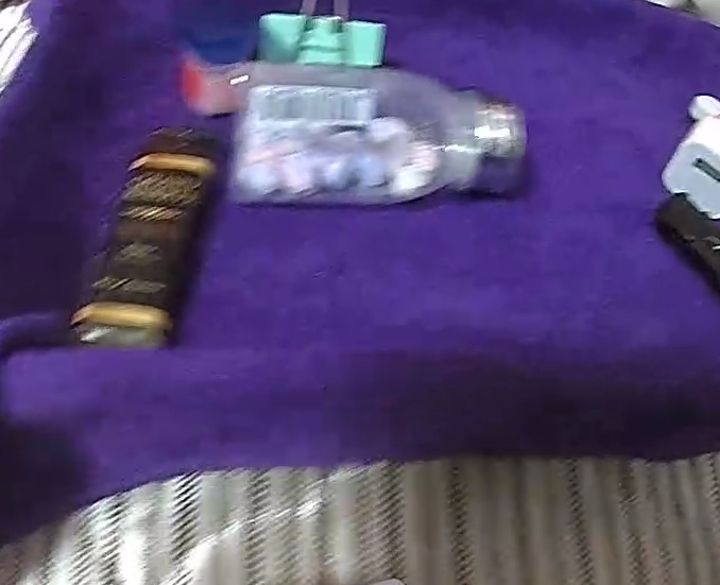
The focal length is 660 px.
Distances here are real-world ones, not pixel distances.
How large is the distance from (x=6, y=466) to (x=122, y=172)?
0.104 m

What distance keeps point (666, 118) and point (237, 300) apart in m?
0.208

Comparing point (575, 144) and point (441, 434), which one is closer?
point (441, 434)

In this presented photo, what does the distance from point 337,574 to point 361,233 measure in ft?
0.312

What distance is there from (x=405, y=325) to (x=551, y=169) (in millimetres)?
92

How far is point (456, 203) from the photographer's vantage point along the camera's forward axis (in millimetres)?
199

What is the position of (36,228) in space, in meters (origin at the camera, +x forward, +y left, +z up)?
(0.153, 0.082, 0.020)

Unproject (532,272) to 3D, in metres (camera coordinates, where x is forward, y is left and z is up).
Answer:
(0.186, -0.050, 0.007)

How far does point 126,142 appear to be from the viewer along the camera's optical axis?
196 mm

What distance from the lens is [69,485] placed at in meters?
0.126

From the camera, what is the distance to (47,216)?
160 millimetres

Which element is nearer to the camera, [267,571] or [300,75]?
[267,571]

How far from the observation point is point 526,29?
0.266 m

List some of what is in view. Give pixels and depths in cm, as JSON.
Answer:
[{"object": "dark tube", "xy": [149, 240], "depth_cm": 16.2}, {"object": "purple towel", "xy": [393, 272], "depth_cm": 17.8}, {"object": "teal binder clip", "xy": [324, 36], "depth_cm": 22.0}, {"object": "white charger", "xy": [709, 174], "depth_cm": 21.1}, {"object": "pill bottle", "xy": [370, 154], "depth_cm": 17.8}]

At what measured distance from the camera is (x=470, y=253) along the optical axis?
7.34 inches

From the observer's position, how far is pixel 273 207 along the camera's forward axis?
0.614 ft

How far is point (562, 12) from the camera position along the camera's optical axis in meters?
0.264
